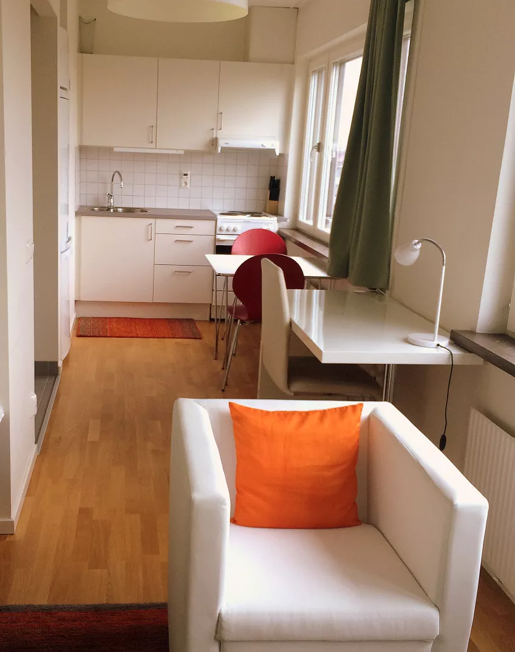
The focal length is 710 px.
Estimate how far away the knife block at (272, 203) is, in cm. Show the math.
Edges: (274, 189), (272, 215)
Real size ≈ 23.2 cm
Size in the image = √((274 - 272)² + (215 - 189)²) = 26 px
Depth = focal length × real size / size in the image = 710 × 23.2 / 26 = 633.5 cm
